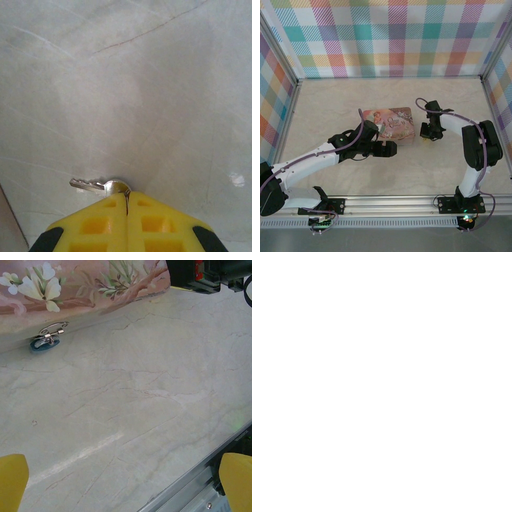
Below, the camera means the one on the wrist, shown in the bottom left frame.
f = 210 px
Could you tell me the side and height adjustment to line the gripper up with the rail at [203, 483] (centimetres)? right 14, down 22
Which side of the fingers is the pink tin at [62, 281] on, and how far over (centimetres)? left 4
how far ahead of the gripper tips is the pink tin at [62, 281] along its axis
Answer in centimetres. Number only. 9
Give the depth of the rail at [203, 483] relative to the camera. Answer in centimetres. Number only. 34
